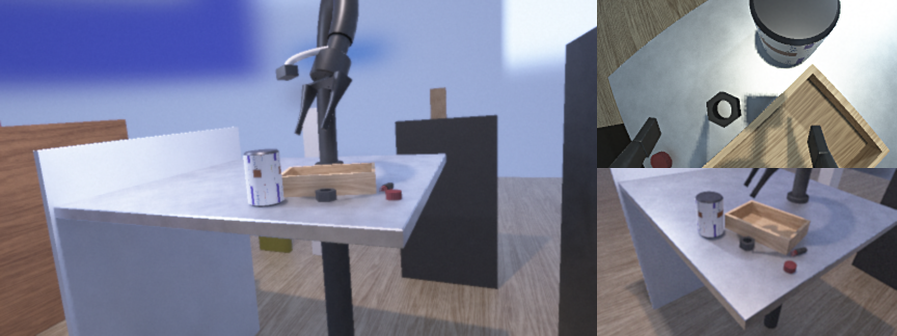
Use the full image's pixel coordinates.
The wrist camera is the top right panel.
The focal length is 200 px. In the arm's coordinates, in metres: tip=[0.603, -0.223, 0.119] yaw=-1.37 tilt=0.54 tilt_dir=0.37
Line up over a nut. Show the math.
Nut: pixel (715, 113)
Spot straight below the gripper: (757, 110)
Error right in the picture ≈ -0.052 m
Error up in the picture ≈ -0.005 m
Picture right, in the arm's axes = (cos(yaw), sin(yaw)) = (cos(-1.37), sin(-1.37)) = (0.199, -0.980)
Picture up, in the arm's axes = (-sin(yaw), cos(yaw)) = (0.980, 0.199)
Move = error right · picture right + error up · picture up = -0.052 · (0.199, -0.980) + (-0.005) · (0.980, 0.199) = (-0.015, 0.050) m
Goal = tip + move = (0.603, -0.223) + (-0.015, 0.050) = (0.588, -0.173) m
Distance to move = √((-0.015)² + 0.050²) = 0.052 m
Lined up before moving (within 0.02 m)? 0.052 ≥ 0.02, so no
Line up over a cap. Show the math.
Cap: pixel (661, 162)
Spot straight below the gripper: (757, 110)
Error right in the picture ≈ -0.135 m
Error up in the picture ≈ -0.084 m
Picture right, in the arm's axes = (cos(yaw), sin(yaw)) = (cos(-1.37), sin(-1.37)) = (0.199, -0.980)
Picture up, in the arm's axes = (-sin(yaw), cos(yaw)) = (0.980, 0.199)
Move = error right · picture right + error up · picture up = -0.135 · (0.199, -0.980) + (-0.084) · (0.980, 0.199) = (-0.109, 0.116) m
Goal = tip + move = (0.603, -0.223) + (-0.109, 0.116) = (0.494, -0.107) m
Distance to move = √((-0.109)² + 0.116²) = 0.159 m
Lined up before moving (within 0.02 m)? 0.159 ≥ 0.02, so no
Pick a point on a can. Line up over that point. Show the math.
Can: pixel (794, 11)
Spot straight below the gripper: (757, 110)
Error right in the picture ≈ 0.039 m
Error up in the picture ≈ 0.085 m
Picture right, in the arm's axes = (cos(yaw), sin(yaw)) = (cos(-1.37), sin(-1.37)) = (0.199, -0.980)
Picture up, in the arm's axes = (-sin(yaw), cos(yaw)) = (0.980, 0.199)
Move = error right · picture right + error up · picture up = 0.039 · (0.199, -0.980) + 0.085 · (0.980, 0.199) = (0.091, -0.021) m
Goal = tip + move = (0.603, -0.223) + (0.091, -0.021) = (0.694, -0.244) m
Distance to move = √(0.091² + (-0.021)²) = 0.093 m
Lined up before moving (within 0.02 m)? 0.093 ≥ 0.02, so no
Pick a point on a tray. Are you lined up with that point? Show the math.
Tray: pixel (779, 163)
Spot straight below the gripper: (757, 110)
Error right in the picture ≈ 0.031 m
Error up in the picture ≈ -0.069 m
Picture right, in the arm's axes = (cos(yaw), sin(yaw)) = (cos(-1.37), sin(-1.37)) = (0.199, -0.980)
Picture up, in the arm's axes = (-sin(yaw), cos(yaw)) = (0.980, 0.199)
Move = error right · picture right + error up · picture up = 0.031 · (0.199, -0.980) + (-0.069) · (0.980, 0.199) = (-0.061, -0.044) m
Goal = tip + move = (0.603, -0.223) + (-0.061, -0.044) = (0.542, -0.267) m
Distance to move = √((-0.061)² + (-0.044)²) = 0.075 m
Lined up (within 0.02 m)? 0.075 ≥ 0.02, so no
